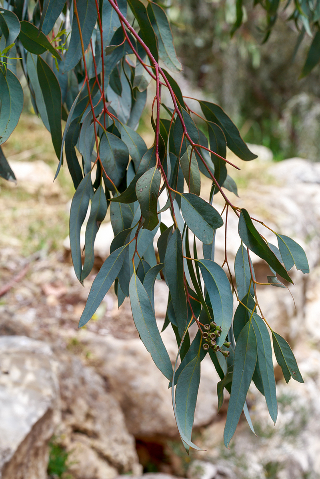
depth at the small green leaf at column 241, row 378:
54.4 cm
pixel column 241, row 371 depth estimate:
54.4 cm
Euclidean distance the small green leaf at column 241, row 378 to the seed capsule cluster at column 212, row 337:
4.9 cm
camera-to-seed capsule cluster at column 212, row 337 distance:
53.9 cm
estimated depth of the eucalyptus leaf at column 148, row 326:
54.4 cm
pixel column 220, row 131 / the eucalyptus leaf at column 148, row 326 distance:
25.0 cm
